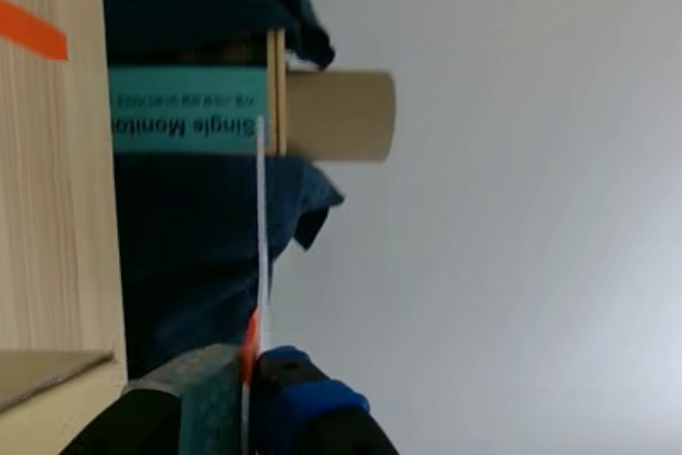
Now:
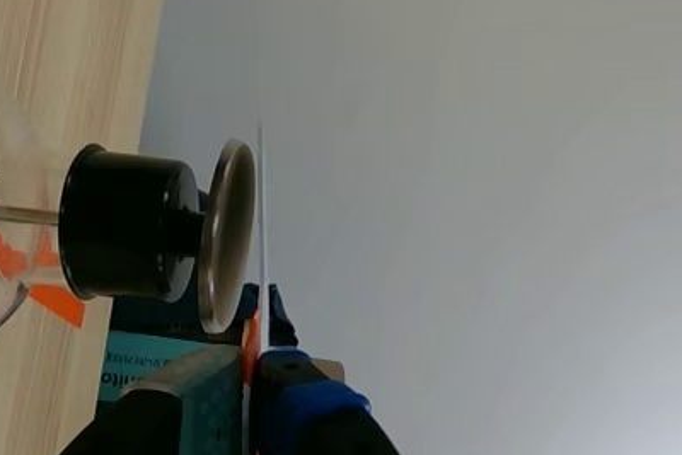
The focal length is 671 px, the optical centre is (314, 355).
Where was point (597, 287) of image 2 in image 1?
out of view
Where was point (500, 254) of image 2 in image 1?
out of view
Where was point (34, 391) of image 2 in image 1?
[25, 146]
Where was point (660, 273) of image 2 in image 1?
out of view
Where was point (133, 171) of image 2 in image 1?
moved
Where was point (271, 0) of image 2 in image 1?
out of view
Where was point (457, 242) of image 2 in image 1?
out of view
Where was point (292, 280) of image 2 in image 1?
out of view
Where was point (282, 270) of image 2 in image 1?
out of view
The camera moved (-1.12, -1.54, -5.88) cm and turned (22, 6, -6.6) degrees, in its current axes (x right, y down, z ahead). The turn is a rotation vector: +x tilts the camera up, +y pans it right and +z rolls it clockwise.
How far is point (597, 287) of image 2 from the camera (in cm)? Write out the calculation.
Match in image 1: out of view, so can't triangulate
Estimated depth ≈ 109.9 cm
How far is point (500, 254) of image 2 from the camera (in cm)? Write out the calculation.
Match in image 1: out of view, so can't triangulate
Estimated depth ≈ 108.6 cm
